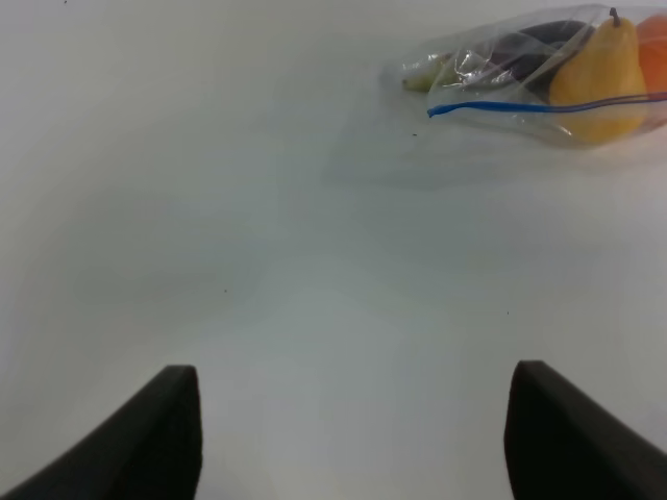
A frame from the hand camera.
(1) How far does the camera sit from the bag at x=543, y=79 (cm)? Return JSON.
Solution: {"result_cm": 53.0}
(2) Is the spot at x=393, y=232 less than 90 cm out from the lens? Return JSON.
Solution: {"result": true}
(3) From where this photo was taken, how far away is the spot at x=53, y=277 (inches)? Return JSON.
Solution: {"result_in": 16.4}
